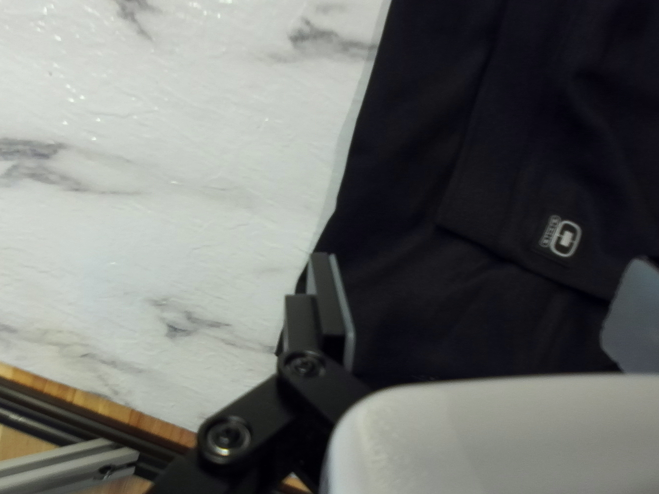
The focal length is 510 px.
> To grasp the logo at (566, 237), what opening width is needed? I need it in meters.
I'd put it at 0.016 meters.
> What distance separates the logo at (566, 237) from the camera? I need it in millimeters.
Approximately 232 millimeters.
